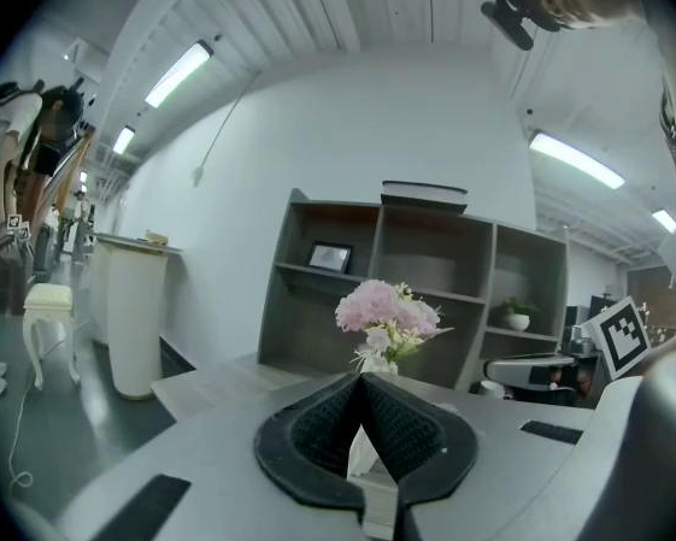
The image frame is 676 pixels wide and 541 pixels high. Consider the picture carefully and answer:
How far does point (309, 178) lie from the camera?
2.517 feet

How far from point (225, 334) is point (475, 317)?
103.7 centimetres

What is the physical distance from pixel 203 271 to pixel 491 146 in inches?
60.70

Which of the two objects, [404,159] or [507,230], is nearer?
[507,230]

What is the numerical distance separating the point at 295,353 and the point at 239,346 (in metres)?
0.344

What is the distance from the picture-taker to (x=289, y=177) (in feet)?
2.642

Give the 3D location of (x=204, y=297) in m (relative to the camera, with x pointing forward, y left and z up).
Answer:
(0.899, 0.749, -0.136)

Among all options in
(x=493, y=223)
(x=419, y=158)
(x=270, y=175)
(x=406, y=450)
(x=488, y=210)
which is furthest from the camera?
(x=270, y=175)

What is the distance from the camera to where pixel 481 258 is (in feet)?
1.438

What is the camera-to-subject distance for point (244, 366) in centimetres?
50.2

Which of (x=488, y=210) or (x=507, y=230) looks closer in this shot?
(x=507, y=230)

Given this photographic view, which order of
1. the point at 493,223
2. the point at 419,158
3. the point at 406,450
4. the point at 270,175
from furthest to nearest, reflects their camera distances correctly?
the point at 270,175
the point at 419,158
the point at 493,223
the point at 406,450

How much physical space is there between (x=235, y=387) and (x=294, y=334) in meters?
0.285

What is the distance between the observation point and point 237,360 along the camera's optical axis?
0.525 metres

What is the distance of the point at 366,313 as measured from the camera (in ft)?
0.585

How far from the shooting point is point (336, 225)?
0.654m

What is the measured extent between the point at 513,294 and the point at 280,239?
2.561 ft

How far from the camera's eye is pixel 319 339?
61.5 centimetres

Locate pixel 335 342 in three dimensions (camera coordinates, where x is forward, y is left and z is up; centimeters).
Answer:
(59.7, 1.1, -24.9)

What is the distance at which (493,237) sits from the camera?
373mm

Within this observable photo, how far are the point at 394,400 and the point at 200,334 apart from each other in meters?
1.190

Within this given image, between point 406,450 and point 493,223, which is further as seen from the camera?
point 493,223

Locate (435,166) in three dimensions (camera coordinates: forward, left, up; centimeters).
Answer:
(59.7, -36.5, 40.6)
